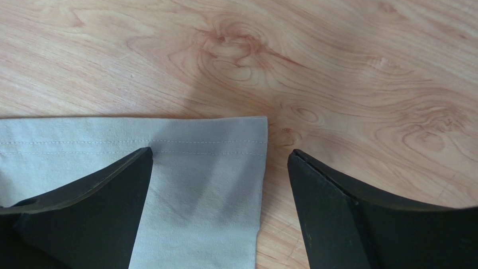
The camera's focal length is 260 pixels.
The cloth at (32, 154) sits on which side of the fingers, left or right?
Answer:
left
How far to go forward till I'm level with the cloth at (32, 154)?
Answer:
about 0.6 cm
